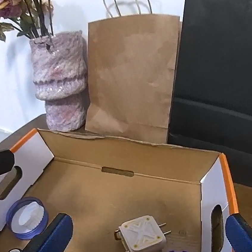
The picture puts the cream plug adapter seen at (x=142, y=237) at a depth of one hundred sixty-six millimetres.
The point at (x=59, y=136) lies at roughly three hundred eleven millimetres from the camera.
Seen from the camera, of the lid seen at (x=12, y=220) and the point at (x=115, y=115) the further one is the point at (x=115, y=115).
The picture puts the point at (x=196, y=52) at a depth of two hundred thirty-four millimetres.
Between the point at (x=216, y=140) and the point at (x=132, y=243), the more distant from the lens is the point at (x=216, y=140).
